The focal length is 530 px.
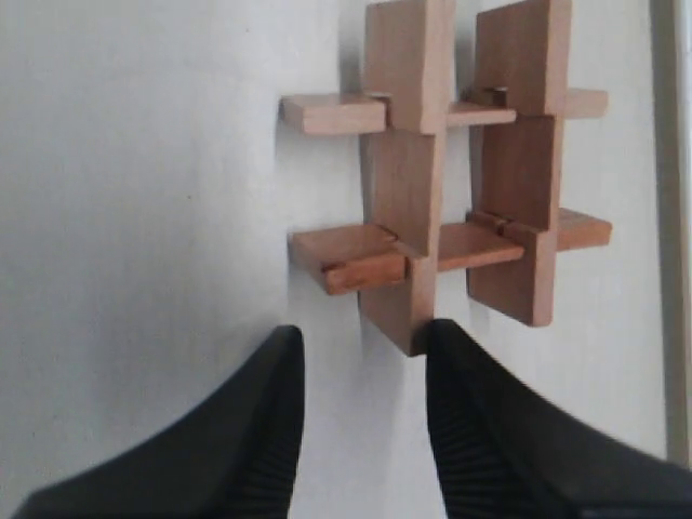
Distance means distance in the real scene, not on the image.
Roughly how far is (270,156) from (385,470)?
0.301ft

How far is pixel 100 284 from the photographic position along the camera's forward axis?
125 mm

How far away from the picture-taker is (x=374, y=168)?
13.2 cm

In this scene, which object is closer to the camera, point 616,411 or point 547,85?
point 547,85

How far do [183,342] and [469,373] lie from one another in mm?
73

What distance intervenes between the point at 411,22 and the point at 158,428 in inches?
4.32

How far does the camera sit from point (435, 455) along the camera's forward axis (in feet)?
0.363

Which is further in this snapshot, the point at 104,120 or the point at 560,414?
the point at 104,120

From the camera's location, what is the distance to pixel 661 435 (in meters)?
0.177

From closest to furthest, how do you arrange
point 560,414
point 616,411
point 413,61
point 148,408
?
point 560,414 < point 413,61 < point 148,408 < point 616,411

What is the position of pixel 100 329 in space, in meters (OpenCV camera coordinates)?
(-0.057, 0.021, 0.125)

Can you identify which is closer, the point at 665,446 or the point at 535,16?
the point at 535,16

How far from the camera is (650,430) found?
0.175 metres

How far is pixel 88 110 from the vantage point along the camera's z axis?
0.121 m

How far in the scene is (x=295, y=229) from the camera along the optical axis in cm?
13.7

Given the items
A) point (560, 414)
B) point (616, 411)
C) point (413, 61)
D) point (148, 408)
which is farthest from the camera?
point (616, 411)

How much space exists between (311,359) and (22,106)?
90 millimetres

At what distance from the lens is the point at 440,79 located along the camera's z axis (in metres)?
0.105

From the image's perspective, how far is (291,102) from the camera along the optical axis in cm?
12.1

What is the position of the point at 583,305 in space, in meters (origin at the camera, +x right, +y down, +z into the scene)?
(0.073, 0.021, 0.164)

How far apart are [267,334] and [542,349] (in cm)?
8.3

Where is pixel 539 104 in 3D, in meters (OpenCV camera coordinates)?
(0.043, -0.030, 0.120)

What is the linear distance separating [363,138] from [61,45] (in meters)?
0.073
